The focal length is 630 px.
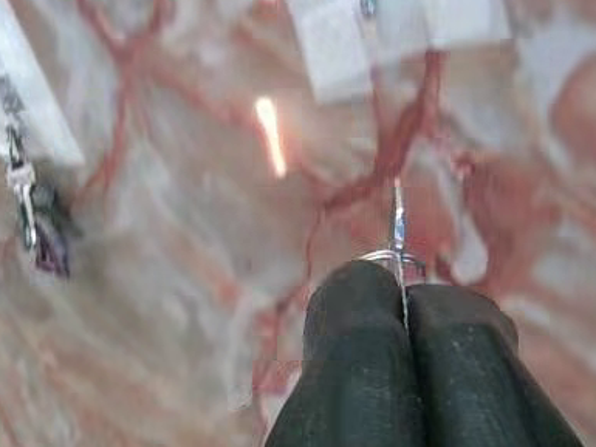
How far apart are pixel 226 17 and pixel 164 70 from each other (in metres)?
0.059

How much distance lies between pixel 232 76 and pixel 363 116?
80 mm

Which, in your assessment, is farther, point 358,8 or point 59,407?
point 59,407

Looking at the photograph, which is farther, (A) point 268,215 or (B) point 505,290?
(A) point 268,215

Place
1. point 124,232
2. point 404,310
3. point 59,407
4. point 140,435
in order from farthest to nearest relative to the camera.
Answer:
point 59,407, point 140,435, point 124,232, point 404,310

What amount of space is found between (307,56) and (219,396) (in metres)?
0.277

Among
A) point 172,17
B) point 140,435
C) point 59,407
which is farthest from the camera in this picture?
point 59,407

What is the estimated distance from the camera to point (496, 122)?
0.910ft

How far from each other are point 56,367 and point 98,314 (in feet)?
0.384

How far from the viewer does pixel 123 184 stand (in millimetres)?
438

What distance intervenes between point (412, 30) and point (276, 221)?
142mm

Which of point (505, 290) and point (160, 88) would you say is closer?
point (505, 290)

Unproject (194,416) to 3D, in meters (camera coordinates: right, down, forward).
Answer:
(-0.084, 0.157, 0.509)

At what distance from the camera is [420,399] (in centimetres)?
6.6

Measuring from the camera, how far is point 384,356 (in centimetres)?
6.8

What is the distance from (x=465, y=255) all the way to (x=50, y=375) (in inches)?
18.01

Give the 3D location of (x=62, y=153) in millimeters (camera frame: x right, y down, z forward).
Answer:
(-165, -48, 461)

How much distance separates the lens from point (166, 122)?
39.1cm

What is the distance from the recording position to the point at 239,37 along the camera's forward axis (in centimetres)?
33.6

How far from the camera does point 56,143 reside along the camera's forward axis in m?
0.459

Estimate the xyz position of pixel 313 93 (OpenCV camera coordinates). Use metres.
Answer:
(0.008, -0.065, 0.324)

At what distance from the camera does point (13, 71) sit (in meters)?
0.452

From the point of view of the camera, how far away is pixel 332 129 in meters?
0.327
